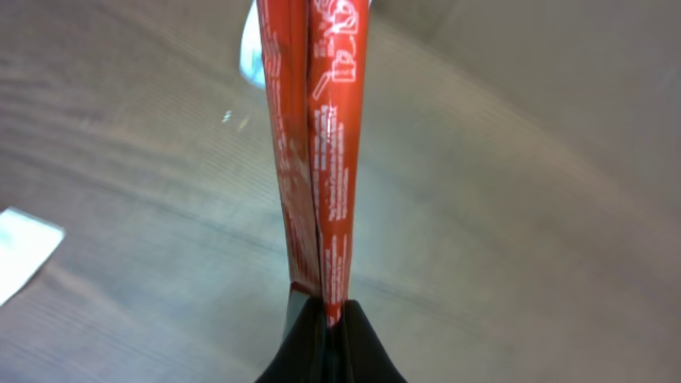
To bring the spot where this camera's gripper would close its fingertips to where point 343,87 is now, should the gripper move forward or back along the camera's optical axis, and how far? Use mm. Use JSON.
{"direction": "back", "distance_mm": 21}

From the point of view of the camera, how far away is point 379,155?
0.34 meters

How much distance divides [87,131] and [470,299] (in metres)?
0.38

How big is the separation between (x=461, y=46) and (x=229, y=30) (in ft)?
0.81

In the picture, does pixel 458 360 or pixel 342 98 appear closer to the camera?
pixel 342 98

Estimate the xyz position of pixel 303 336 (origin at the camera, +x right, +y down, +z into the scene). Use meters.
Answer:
(-0.007, 0.030, 0.070)

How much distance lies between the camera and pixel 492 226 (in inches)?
13.80

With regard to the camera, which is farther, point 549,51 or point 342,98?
point 549,51

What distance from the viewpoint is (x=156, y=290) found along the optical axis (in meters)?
0.28

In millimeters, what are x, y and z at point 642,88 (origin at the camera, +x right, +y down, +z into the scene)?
(371, -123, 416)

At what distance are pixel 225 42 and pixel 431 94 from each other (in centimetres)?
21.3

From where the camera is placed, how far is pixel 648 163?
408 millimetres

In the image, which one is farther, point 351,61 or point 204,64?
point 204,64

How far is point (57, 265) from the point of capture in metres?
0.27

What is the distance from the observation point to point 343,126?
0.252ft

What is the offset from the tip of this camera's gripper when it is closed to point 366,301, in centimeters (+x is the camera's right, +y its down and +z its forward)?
(2.6, 6.6, 21.6)

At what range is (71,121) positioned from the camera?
287 mm

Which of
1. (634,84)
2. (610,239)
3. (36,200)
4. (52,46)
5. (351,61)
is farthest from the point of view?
(634,84)

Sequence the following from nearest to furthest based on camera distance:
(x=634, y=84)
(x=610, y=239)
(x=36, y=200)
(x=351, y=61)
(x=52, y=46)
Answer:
(x=351, y=61) → (x=36, y=200) → (x=52, y=46) → (x=610, y=239) → (x=634, y=84)

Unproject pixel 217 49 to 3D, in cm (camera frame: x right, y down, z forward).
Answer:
(-11.3, -13.3, 32.5)

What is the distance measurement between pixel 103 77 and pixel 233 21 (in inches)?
4.99

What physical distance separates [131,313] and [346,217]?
26.5cm

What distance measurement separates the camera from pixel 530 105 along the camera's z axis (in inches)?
15.27

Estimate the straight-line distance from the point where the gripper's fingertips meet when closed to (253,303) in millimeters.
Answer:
217

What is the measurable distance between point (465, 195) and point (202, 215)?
252 mm

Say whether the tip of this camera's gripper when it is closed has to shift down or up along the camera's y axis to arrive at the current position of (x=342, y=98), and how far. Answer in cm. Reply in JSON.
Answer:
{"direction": "up", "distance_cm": 5.5}

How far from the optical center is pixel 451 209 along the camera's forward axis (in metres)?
0.34
